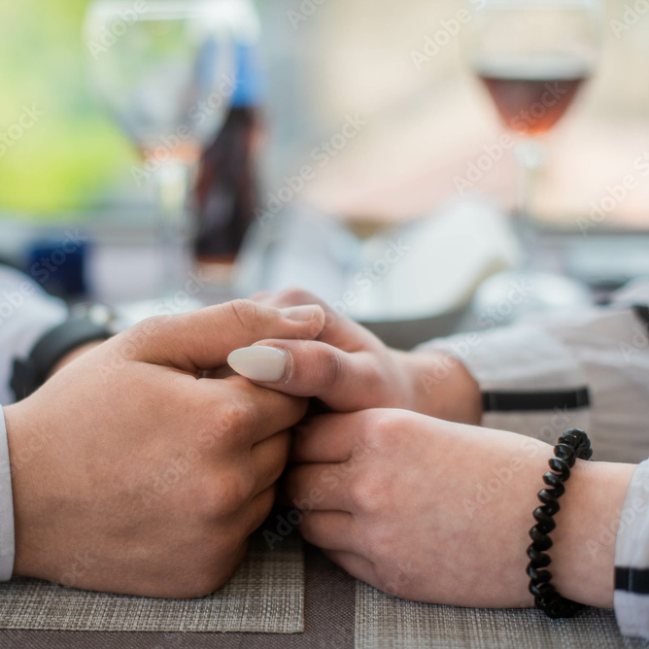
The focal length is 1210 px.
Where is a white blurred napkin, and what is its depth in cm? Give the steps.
Position in the image: (383, 261)
Endpoints: (241, 267), (519, 256)
Apparent size = √((519 − 241)² + (267 − 256)²) = 278 px
True size ≈ 17.1 cm
Distance = focal length × true size / apparent size = 1210 × 17.1 / 278 = 74.4 cm
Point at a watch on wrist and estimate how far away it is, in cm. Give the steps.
Position in the image: (59, 347)
Endpoints: (11, 387), (108, 307)
Apparent size = √((108 − 11)² + (387 − 307)²) = 126 px
True size ≈ 6.4 cm
Distance = focal length × true size / apparent size = 1210 × 6.4 / 126 = 61.5 cm
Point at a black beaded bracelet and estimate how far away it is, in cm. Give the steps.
Position in the image: (546, 524)
Endpoints: (542, 609), (567, 430)
Apparent size = √((567 − 542)² + (609 − 430)²) = 181 px
True size ≈ 7.1 cm
Distance = focal length × true size / apparent size = 1210 × 7.1 / 181 = 47.5 cm
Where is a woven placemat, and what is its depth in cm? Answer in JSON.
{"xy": [78, 608], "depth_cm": 47.9}
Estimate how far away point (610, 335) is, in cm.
59.7
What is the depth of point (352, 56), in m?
1.022
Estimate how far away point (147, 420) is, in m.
0.492
